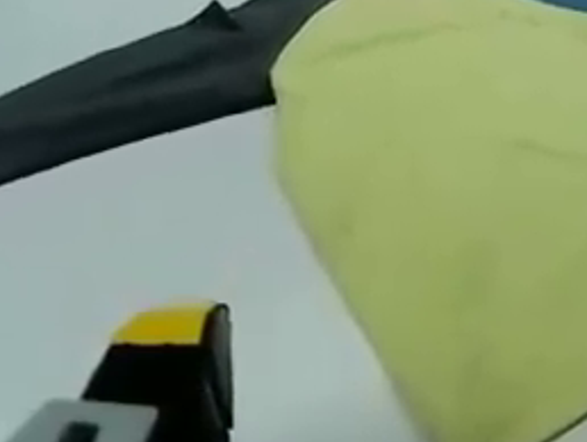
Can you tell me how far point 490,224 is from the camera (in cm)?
21.9

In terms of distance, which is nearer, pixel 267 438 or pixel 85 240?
pixel 267 438

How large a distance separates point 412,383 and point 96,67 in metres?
0.31

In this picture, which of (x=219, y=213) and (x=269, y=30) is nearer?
(x=219, y=213)

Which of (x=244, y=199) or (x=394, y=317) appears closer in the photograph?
(x=394, y=317)

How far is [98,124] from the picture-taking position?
0.963 feet

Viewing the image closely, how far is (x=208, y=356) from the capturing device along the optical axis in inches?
3.88

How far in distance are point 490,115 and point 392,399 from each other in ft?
0.63

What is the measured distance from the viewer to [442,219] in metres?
0.22

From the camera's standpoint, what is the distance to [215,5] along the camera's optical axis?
1.242 ft

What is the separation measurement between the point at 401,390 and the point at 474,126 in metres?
0.17

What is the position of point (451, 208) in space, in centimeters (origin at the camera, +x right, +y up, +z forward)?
(7.8, 0.6, 22.8)

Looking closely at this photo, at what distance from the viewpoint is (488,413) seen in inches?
6.21

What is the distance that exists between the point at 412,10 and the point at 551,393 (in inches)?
13.51

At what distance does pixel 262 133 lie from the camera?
0.937 feet

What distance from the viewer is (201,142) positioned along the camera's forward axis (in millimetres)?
284

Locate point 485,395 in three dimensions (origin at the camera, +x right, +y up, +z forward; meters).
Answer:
(0.065, -0.068, 0.163)

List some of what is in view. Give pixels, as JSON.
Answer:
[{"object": "white table", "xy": [5, 304]}]
